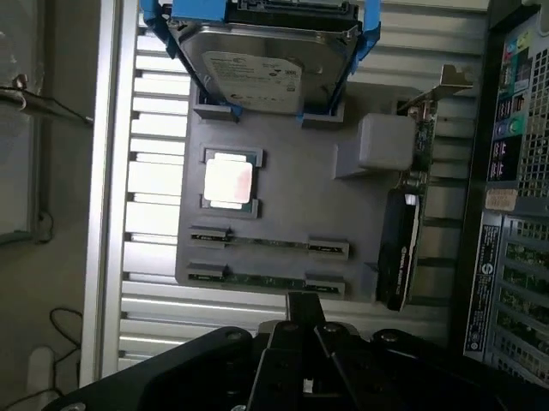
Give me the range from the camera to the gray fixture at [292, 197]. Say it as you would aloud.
thirty-two centimetres
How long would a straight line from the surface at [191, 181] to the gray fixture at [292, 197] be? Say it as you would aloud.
ten centimetres
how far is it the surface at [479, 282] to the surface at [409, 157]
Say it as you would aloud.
twenty centimetres
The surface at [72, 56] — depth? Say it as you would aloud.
one hundred seventeen centimetres
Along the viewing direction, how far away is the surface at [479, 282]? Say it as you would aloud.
thirty-one centimetres
